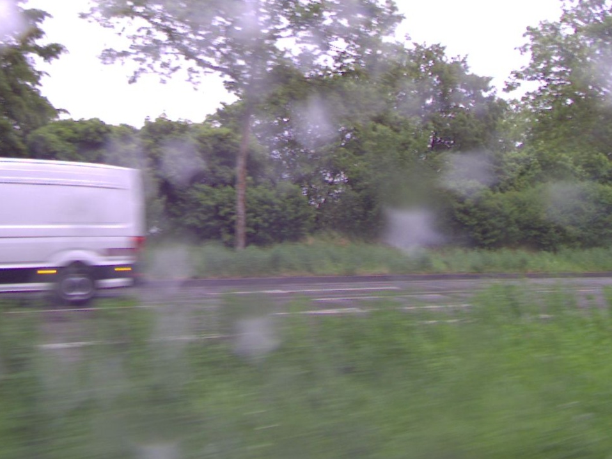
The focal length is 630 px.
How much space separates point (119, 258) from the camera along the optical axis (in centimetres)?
1137

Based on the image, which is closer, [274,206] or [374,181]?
[274,206]

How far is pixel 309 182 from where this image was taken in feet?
106

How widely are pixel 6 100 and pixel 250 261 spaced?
42.8 feet

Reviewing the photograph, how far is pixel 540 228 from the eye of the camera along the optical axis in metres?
32.6

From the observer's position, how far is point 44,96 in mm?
26402

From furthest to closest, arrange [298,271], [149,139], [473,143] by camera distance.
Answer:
[473,143]
[149,139]
[298,271]

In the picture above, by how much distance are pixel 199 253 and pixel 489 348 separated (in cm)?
1194

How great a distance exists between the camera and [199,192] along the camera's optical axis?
24.9 m

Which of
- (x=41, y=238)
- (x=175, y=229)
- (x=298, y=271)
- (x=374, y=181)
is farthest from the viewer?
(x=374, y=181)

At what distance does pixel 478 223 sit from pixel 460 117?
10422 millimetres

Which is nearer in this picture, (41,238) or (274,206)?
(41,238)

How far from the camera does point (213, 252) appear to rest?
51.3ft

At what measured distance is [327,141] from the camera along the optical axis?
1252 inches

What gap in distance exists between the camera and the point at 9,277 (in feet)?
33.6

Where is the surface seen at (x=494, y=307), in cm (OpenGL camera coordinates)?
(205, -83, -733)

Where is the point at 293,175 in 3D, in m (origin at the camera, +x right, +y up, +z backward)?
(-0.71, 2.66, -32.55)

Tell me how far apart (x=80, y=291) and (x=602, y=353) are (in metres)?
8.31

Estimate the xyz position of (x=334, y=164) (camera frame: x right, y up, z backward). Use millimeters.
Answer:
(1425, 3249, -33159)

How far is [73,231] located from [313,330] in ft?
21.7

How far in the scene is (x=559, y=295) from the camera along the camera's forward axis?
28.2 feet

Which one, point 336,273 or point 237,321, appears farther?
point 336,273

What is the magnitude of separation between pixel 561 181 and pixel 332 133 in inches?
509
